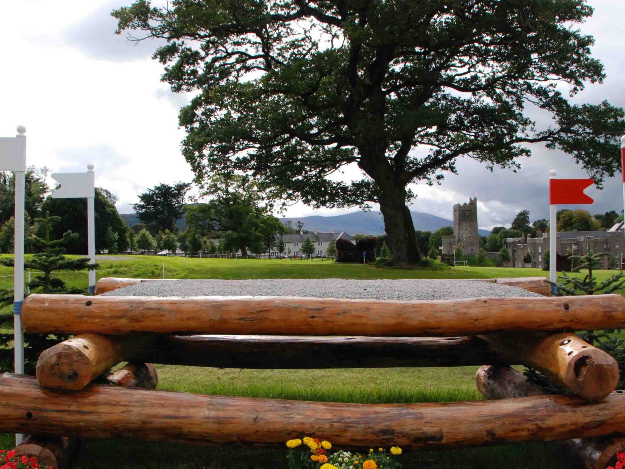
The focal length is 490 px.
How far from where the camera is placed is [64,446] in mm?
3735

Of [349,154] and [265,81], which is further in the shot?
[349,154]

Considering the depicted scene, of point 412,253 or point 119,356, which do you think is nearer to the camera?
point 119,356

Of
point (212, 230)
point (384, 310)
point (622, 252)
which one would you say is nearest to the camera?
point (384, 310)

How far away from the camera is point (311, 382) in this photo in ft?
22.3

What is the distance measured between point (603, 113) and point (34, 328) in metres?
20.5

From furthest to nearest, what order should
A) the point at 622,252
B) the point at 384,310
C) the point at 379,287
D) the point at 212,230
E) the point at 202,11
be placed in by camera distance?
1. the point at 622,252
2. the point at 212,230
3. the point at 202,11
4. the point at 379,287
5. the point at 384,310

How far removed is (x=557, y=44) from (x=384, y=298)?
17.6 meters

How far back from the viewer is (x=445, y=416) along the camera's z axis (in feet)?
12.0

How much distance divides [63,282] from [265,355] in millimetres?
2228

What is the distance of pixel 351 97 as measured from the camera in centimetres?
2047

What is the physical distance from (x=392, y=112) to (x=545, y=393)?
15552mm

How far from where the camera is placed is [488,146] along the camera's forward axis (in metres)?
21.0

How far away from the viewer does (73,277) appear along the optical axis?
16.2 metres

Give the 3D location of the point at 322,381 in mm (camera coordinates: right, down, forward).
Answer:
(146, 2117, 6922)

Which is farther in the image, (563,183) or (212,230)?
(212,230)

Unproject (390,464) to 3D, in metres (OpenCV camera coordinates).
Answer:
(0.56, 1.66, 3.46)

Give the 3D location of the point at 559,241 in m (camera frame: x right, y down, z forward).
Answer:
(37.42, 1.19, 74.02)

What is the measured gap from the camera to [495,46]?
1894cm

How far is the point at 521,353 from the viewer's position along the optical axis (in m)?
4.52

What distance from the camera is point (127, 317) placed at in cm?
374

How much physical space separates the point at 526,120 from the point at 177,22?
13.9 m

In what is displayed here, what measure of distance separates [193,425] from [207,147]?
15817mm
